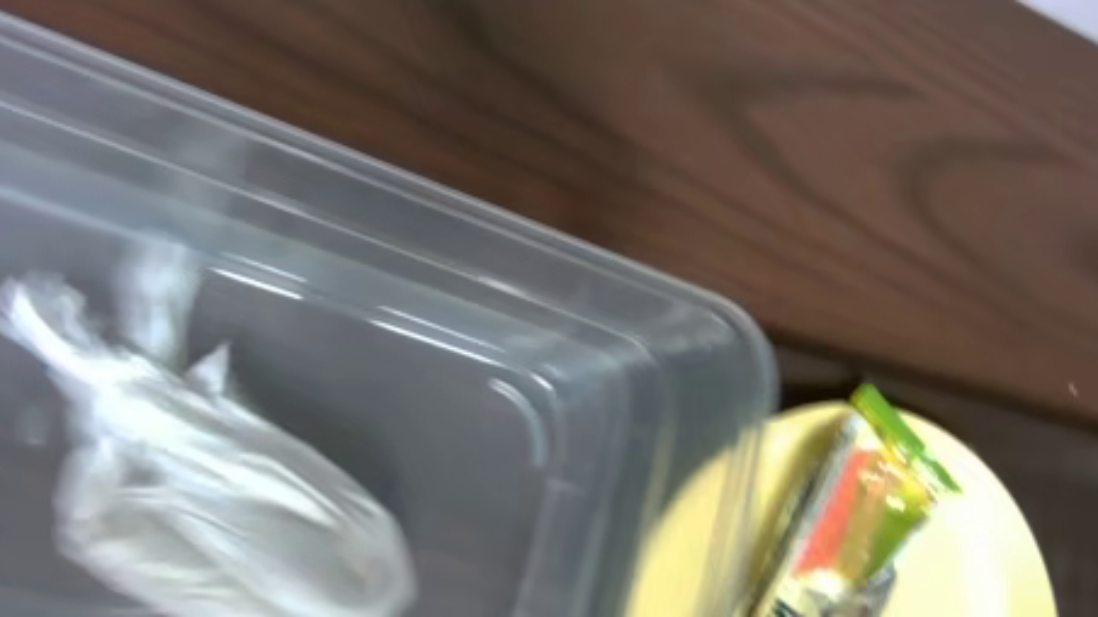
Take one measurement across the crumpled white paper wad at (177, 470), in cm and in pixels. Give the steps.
True size ≈ 6.2 cm
Edge pixels: (63, 555), (254, 413)
Apparent size = √((254 - 63)² + (555 - 413)²) = 238 px
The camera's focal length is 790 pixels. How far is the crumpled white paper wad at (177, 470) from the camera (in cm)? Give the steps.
Distance = focal length · true size / apparent size = 790 · 6.2 / 238 = 20.6 cm
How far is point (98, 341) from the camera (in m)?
0.217
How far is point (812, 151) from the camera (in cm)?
31.1
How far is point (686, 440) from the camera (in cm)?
26.6
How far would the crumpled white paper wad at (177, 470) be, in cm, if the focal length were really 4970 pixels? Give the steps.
Distance = focal length · true size / apparent size = 4970 · 6.2 / 238 = 129.5 cm
